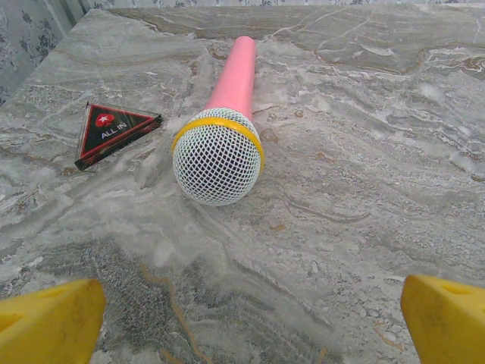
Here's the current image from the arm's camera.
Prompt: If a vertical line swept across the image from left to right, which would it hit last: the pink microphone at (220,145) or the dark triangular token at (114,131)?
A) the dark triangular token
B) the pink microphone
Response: B)

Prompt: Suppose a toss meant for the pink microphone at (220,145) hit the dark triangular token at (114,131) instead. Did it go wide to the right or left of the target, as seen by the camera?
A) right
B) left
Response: B)

